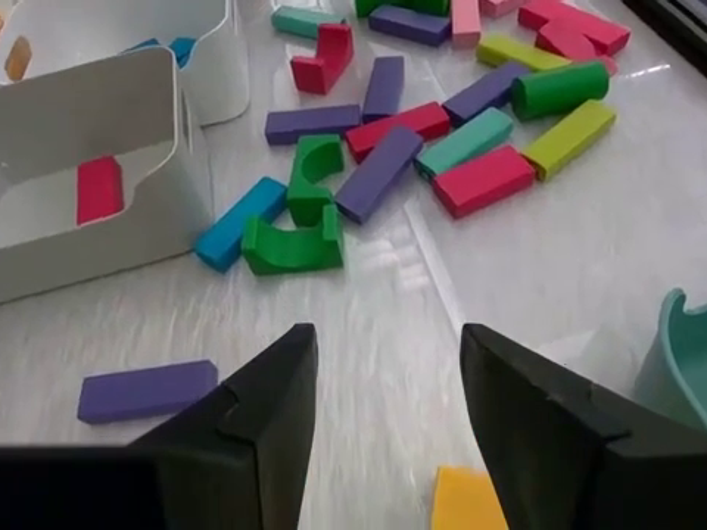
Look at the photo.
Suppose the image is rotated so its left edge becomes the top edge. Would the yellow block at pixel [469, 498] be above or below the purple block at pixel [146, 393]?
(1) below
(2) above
1

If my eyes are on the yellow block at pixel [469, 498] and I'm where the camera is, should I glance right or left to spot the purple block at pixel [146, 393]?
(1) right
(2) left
2

